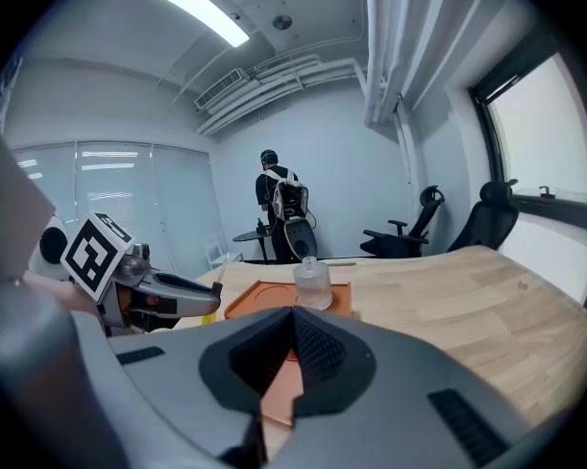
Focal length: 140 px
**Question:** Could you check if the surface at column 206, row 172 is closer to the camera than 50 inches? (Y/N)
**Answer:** N.

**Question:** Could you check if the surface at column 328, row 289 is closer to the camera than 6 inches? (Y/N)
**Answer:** N.

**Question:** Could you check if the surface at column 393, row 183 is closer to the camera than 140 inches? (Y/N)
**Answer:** Y.

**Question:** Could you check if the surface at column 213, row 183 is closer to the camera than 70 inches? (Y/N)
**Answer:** N.

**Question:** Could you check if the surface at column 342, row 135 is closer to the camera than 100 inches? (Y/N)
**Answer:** Y.

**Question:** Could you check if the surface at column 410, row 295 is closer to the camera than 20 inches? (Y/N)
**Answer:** Y.

